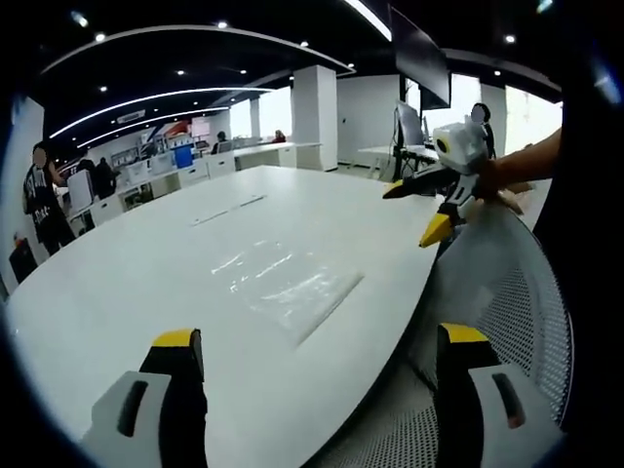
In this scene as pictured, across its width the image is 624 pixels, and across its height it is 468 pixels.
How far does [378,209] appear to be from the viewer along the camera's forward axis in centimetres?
60.3

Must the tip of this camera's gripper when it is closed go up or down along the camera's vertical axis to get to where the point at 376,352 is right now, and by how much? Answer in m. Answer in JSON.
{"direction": "down", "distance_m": 0.091}

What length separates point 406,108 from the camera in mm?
824

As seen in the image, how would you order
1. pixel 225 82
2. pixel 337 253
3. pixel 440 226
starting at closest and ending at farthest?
pixel 440 226
pixel 337 253
pixel 225 82

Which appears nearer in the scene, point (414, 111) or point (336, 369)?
point (336, 369)

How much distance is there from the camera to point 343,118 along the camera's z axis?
16.033 feet

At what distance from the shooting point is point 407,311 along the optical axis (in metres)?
0.260

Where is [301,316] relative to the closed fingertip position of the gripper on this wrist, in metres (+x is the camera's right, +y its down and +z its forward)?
(-0.018, 0.063, 0.142)

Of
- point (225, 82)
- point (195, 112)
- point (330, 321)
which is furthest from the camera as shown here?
point (195, 112)

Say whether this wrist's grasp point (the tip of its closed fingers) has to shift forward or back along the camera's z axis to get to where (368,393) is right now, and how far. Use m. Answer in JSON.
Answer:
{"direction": "forward", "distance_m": 0.038}

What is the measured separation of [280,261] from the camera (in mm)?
380

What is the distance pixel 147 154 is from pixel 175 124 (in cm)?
173.3

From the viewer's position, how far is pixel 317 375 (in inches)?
7.35

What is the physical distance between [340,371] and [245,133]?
7.157m

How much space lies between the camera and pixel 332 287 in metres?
0.317

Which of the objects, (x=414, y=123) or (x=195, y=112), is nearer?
(x=414, y=123)

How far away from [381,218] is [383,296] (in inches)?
11.49

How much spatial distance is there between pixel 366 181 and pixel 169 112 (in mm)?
7113

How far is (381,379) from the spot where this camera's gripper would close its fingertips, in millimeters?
143

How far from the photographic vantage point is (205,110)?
534.6cm

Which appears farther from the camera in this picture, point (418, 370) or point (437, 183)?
point (437, 183)

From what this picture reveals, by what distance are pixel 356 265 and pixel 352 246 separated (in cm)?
6.7

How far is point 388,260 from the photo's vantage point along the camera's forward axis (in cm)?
37.1

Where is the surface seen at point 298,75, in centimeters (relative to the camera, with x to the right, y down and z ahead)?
(-41.4, -368.5, 375.4)

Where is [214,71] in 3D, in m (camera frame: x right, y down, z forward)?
(-2.490, -3.970, 3.399)

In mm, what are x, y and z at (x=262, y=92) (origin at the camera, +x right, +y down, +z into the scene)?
(-1726, -4537, 5310)

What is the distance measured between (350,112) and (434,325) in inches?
220.56
